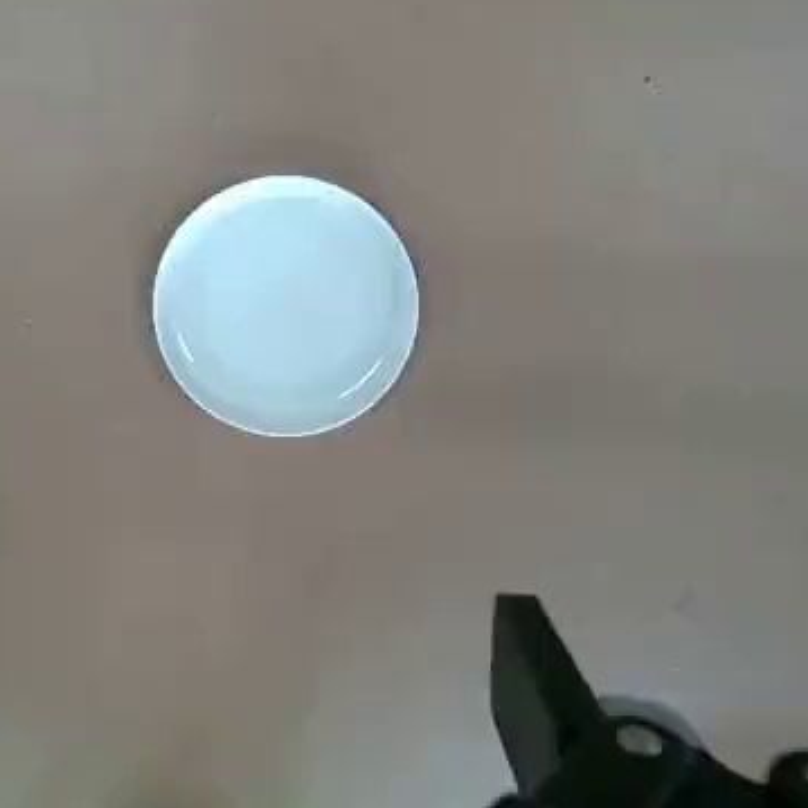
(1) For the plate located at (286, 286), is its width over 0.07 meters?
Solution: Yes
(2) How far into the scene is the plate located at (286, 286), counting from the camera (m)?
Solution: 0.618
